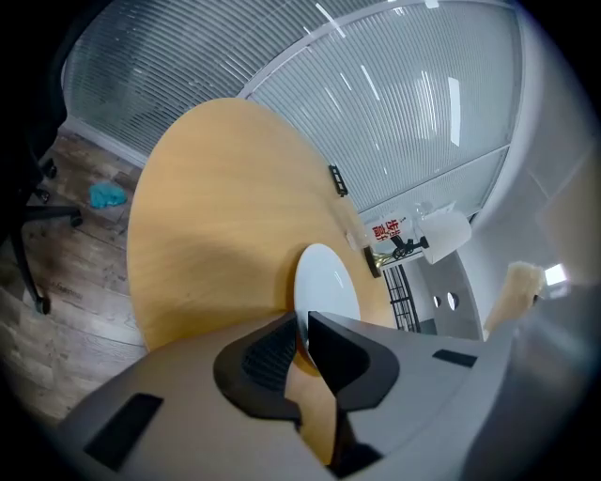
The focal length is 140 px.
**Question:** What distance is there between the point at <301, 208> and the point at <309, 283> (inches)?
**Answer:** around 4.8 inches

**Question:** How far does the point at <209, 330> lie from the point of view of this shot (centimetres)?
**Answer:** around 6.3 centimetres

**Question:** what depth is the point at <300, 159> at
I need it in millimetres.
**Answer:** around 328 millimetres

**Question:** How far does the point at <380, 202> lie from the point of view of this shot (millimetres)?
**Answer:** around 1024 millimetres

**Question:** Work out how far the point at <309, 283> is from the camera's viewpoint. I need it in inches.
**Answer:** around 5.9 inches

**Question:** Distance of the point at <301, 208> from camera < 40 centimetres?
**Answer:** yes

